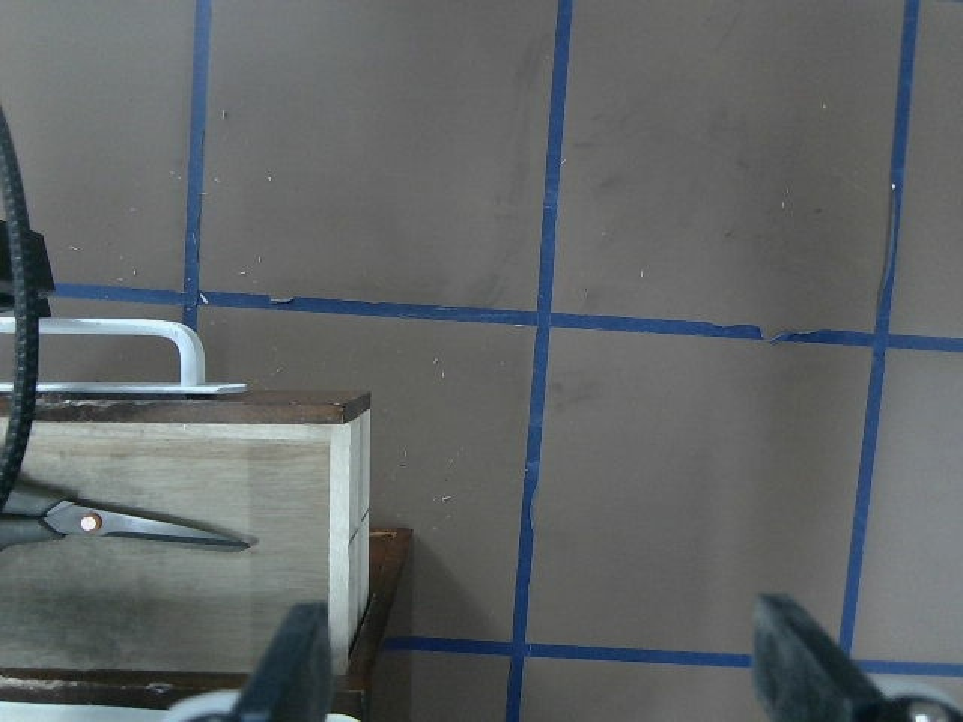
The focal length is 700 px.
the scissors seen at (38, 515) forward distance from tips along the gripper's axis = 5.6 in
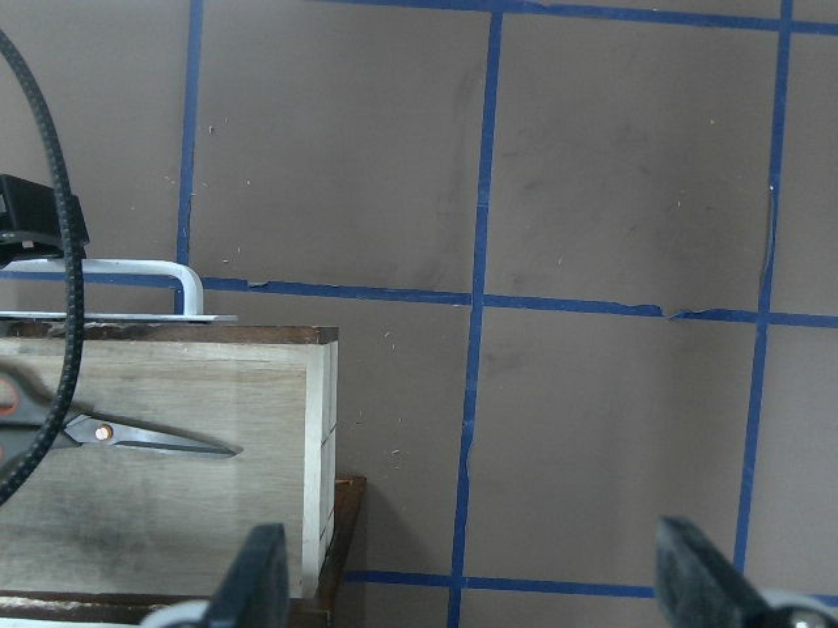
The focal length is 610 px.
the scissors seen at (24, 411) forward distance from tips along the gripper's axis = 8.1 in
